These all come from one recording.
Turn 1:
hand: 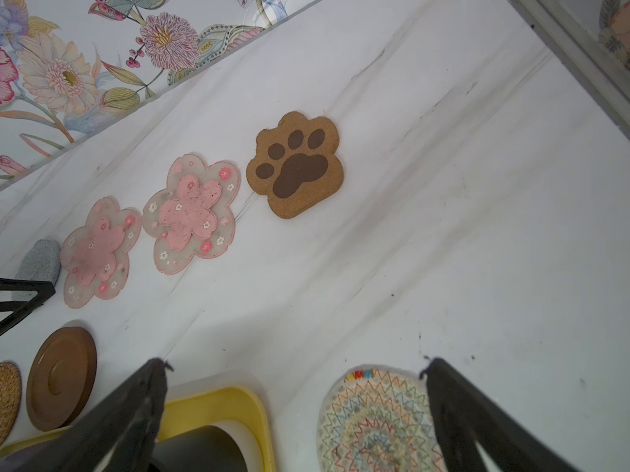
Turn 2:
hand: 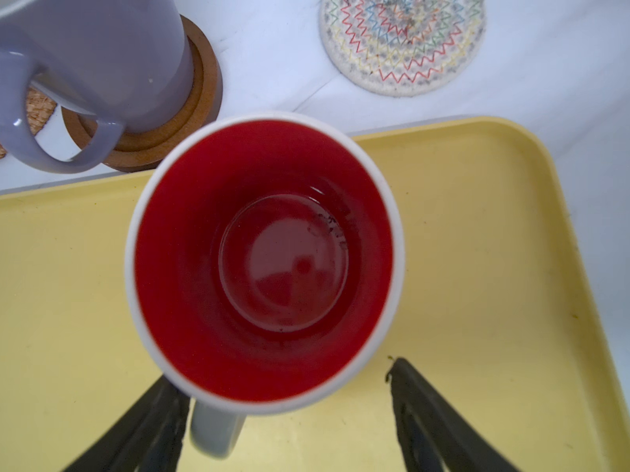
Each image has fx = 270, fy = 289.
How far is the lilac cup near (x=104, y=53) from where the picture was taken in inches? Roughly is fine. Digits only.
4

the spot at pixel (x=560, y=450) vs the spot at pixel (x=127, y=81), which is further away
spot at pixel (x=560, y=450)

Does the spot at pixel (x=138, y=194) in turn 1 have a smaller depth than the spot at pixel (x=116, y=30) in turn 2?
No.

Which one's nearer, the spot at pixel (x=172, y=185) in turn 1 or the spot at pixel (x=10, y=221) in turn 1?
spot at pixel (x=172, y=185) in turn 1

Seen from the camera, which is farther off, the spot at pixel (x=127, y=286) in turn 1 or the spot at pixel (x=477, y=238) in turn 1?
spot at pixel (x=127, y=286) in turn 1

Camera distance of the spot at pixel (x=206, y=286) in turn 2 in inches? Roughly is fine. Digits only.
5

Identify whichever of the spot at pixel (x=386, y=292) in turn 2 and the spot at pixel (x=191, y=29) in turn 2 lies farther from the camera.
spot at pixel (x=191, y=29) in turn 2

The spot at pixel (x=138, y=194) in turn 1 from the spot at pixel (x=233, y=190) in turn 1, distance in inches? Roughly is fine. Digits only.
6

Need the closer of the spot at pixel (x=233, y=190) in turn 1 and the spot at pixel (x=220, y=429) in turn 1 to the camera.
spot at pixel (x=220, y=429) in turn 1

